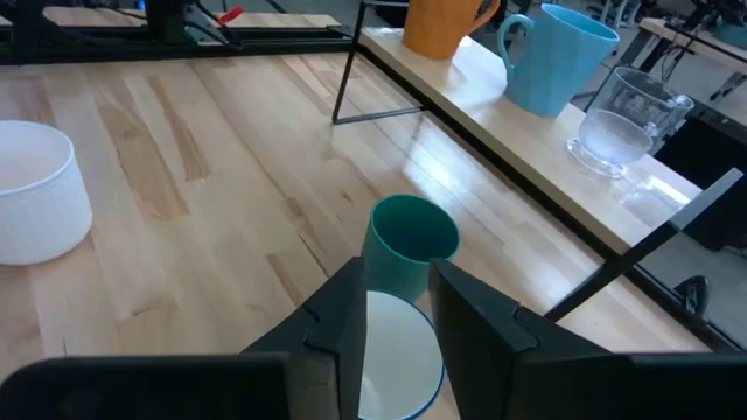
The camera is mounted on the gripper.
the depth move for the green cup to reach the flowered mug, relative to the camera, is closer
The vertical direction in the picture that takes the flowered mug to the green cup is up.
